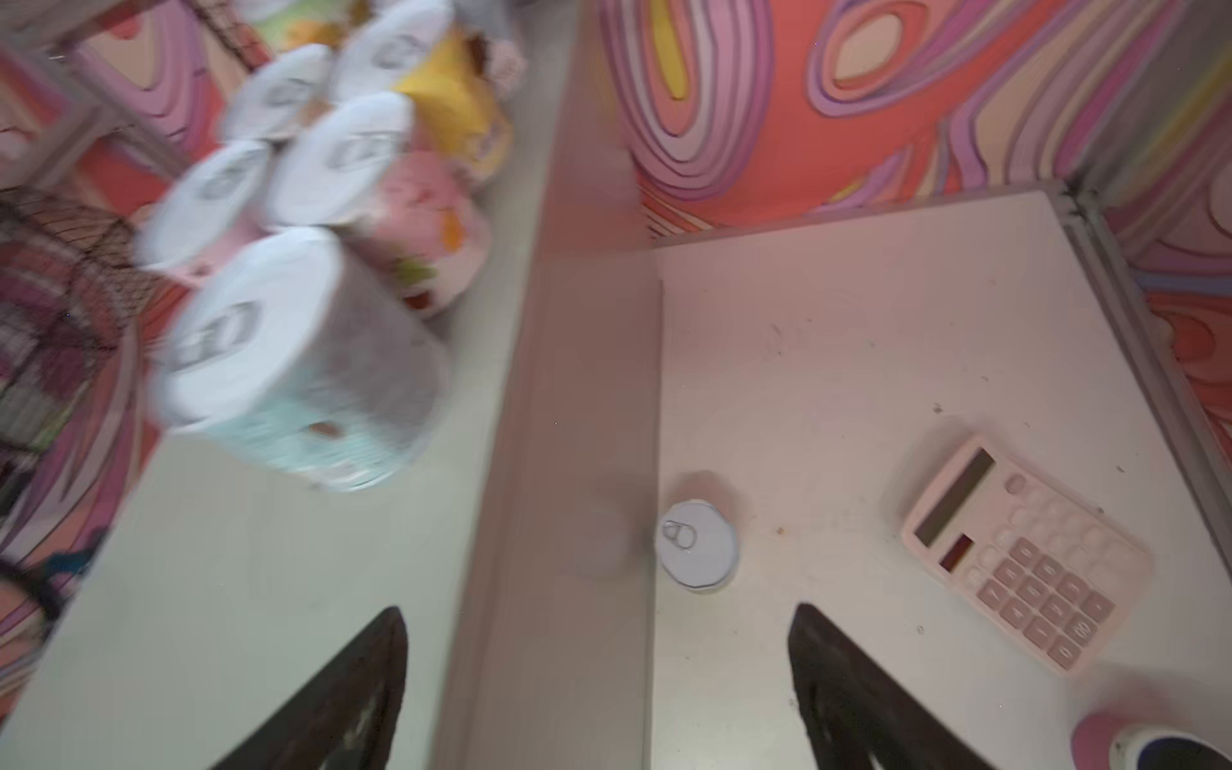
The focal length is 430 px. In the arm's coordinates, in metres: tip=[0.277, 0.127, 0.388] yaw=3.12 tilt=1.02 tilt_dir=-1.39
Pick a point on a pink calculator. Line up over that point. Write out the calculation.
Pink calculator: pixel (1033, 557)
Where the gripper would land: (714, 643)
Error right in the image ≈ 0.262 m
Error up in the image ≈ 0.054 m
Image right, in the arm's axes = (cos(yaw), sin(yaw)) = (cos(3.12), sin(3.12)) = (-1.000, 0.022)
Image up, in the arm's axes = (-sin(yaw), cos(yaw)) = (-0.022, -1.000)
Move = error right × image right + error up × image up = 0.262 × (-1.000, 0.022) + 0.054 × (-0.022, -1.000) = (-0.263, -0.048) m
Target = tip + move = (0.277, 0.127) + (-0.263, -0.048) = (0.014, 0.079) m
Length of the move = √((-0.263)² + (-0.048)²) = 0.267 m
Lined up before moving (within 0.02 m)? 0.267 ≥ 0.02, so no
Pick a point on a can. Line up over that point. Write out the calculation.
Can: pixel (301, 370)
Where the gripper would land: (714, 643)
Error right in the image ≈ -0.080 m
Error up in the image ≈ 0.065 m
Image right, in the arm's axes = (cos(yaw), sin(yaw)) = (cos(3.12), sin(3.12)) = (-1.000, 0.022)
Image up, in the arm's axes = (-sin(yaw), cos(yaw)) = (-0.022, -1.000)
Move = error right × image right + error up × image up = -0.080 × (-1.000, 0.022) + 0.065 × (-0.022, -1.000) = (0.079, -0.067) m
Target = tip + move = (0.277, 0.127) + (0.079, -0.067) = (0.356, 0.060) m
Length of the move = √(0.079² + (-0.067)²) = 0.104 m
Lined up before moving (within 0.02 m)? 0.104 ≥ 0.02, so no
